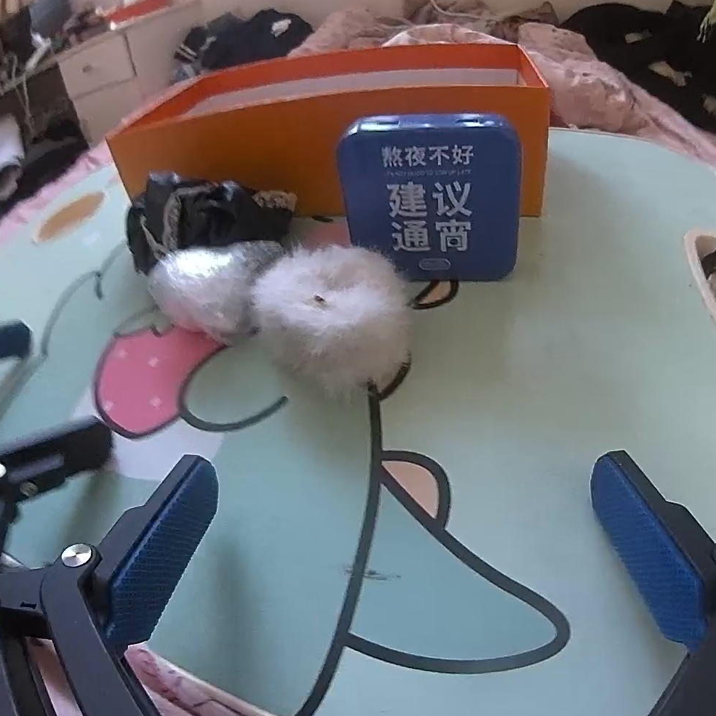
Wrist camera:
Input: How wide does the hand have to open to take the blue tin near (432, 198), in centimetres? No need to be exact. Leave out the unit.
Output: 7
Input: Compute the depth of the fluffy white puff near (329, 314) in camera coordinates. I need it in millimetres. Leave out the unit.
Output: 129
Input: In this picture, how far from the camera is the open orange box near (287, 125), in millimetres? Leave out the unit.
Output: 195
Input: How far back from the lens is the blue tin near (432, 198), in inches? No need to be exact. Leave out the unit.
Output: 6
